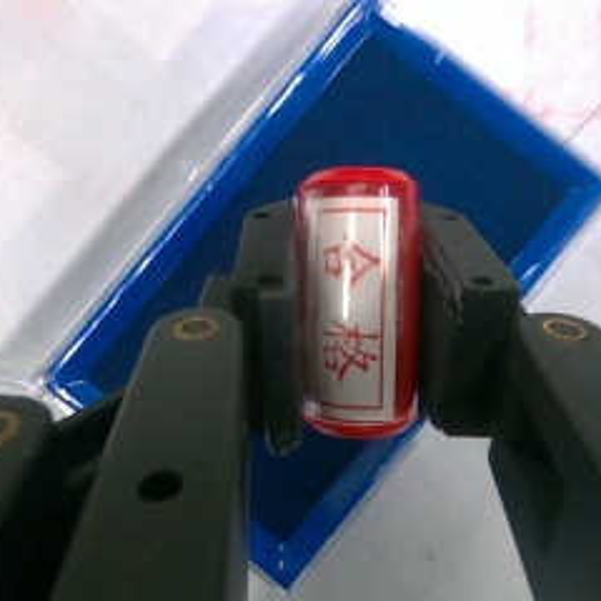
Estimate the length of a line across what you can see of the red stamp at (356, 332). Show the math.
Physical size: about 4.8 cm
Opposite edges: (356, 169), (356, 436)
Size in the image = 436 - 169 = 267 px
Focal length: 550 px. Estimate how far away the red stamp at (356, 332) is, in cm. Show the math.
Depth = focal length * physical size / size in the image = 550 * 4.8 / 267 = 9.9 cm
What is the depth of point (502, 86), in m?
0.155
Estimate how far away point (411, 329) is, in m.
0.098
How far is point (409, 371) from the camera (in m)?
0.099
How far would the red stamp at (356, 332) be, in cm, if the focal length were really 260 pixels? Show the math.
Depth = focal length * physical size / size in the image = 260 * 4.8 / 267 = 4.7 cm
